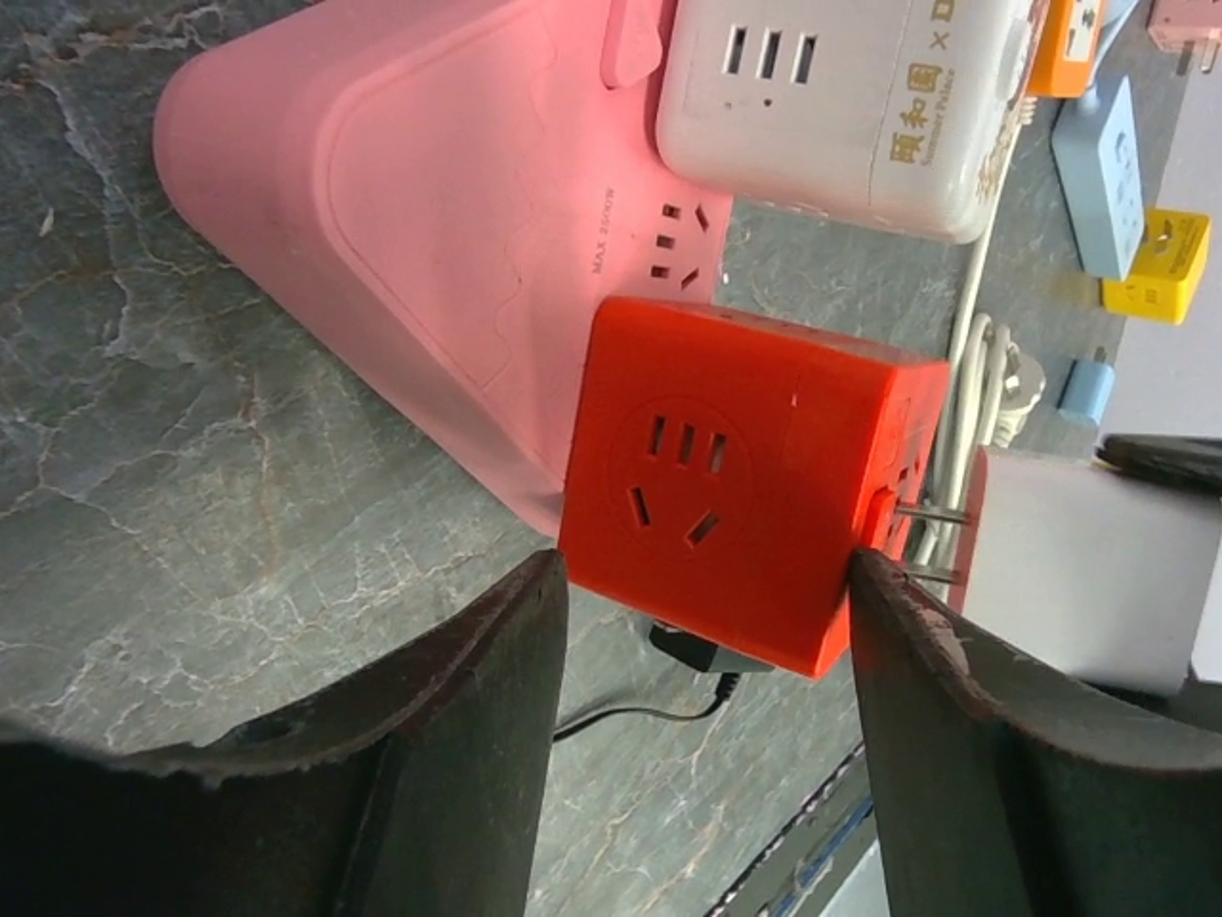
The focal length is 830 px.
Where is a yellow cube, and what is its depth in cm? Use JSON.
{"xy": [1156, 295], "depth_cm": 60.0}
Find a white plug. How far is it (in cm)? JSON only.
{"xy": [841, 106], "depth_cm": 13.0}
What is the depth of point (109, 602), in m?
0.140
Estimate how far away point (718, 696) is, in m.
0.312
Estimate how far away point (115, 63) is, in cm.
11.9
